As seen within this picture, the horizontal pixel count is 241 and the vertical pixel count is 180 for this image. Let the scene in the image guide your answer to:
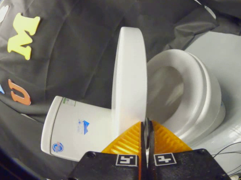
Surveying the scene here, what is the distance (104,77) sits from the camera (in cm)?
102.8

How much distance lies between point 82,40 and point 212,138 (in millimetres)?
1094

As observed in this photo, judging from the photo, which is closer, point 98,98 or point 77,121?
point 77,121

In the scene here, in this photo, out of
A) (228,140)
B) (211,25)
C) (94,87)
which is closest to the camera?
(228,140)

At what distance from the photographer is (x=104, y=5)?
606 mm

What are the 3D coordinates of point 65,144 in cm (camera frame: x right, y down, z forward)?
(-22.8, 24.5, 36.3)

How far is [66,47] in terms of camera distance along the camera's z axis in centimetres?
77.7

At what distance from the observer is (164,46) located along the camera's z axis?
35.46 inches

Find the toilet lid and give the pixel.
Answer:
[129,78]

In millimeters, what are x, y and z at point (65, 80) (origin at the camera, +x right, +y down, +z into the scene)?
(-495, -84, 959)

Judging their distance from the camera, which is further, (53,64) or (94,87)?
(94,87)

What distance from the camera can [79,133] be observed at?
442 mm

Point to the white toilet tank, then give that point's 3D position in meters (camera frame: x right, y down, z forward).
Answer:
[73,127], at (-0.210, 0.188, 0.453)

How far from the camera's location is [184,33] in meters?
0.762

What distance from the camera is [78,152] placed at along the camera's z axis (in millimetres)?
360

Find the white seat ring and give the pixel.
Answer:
(200, 89)

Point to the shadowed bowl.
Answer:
(167,92)

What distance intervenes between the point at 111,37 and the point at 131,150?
88.3cm

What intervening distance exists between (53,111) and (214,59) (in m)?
0.980

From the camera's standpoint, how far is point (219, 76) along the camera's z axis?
48.7 centimetres

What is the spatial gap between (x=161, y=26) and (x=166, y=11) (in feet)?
0.505
